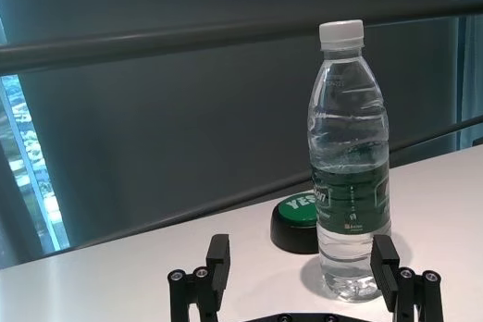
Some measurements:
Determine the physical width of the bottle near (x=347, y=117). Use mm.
58 mm.
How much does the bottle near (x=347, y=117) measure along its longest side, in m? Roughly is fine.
0.22 m.
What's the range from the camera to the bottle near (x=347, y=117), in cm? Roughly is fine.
26 cm.
